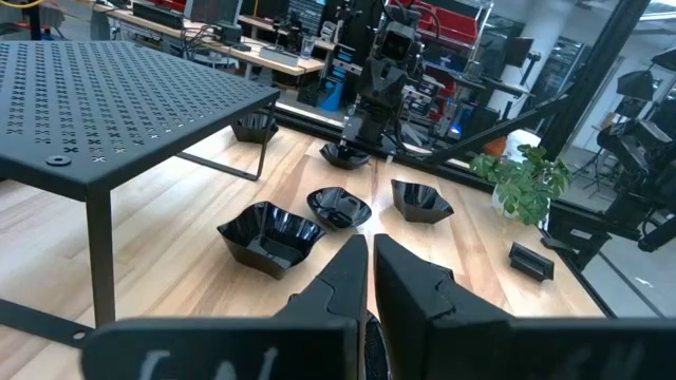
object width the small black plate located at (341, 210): 78 mm
